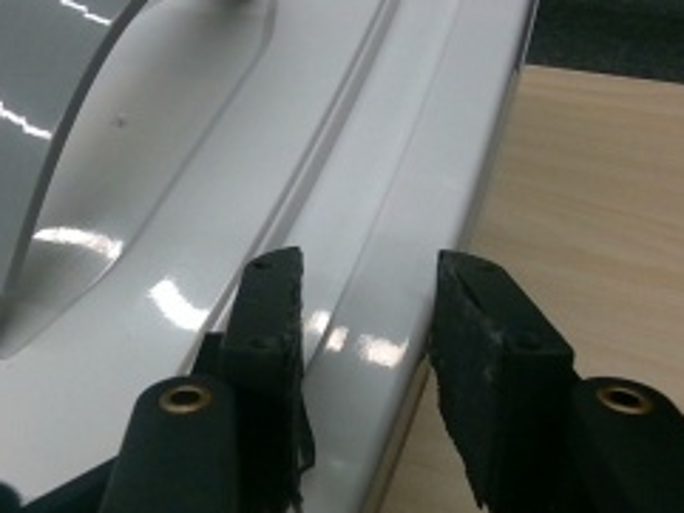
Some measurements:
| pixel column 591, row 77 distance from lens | 34.0 cm. |
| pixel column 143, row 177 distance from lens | 14.5 cm. |
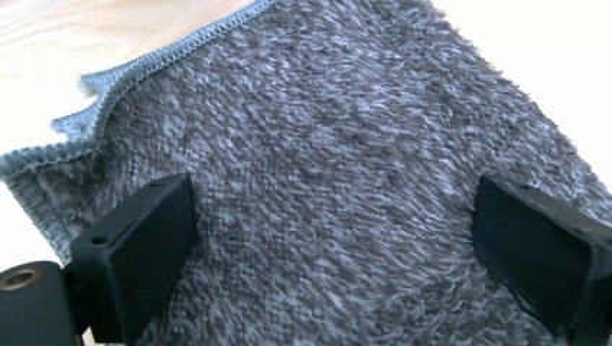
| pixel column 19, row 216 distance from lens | 10.5 cm. |
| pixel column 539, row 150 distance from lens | 9.5 cm. |
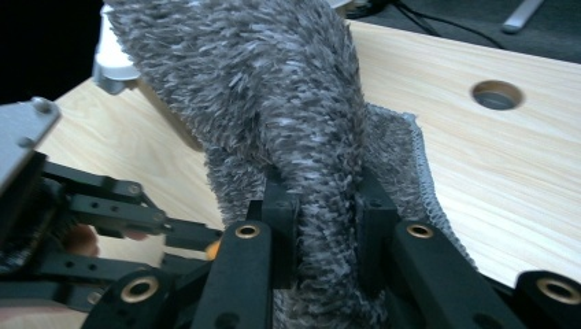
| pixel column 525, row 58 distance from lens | 35.0 cm. |
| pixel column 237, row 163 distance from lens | 10.2 cm. |
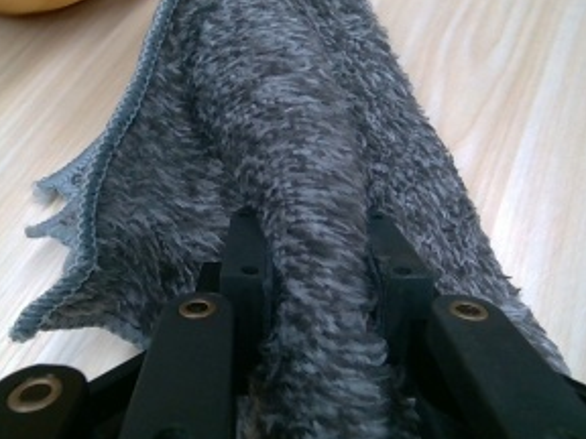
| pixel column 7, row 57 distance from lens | 16.1 cm. |
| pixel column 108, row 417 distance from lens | 6.3 cm. |
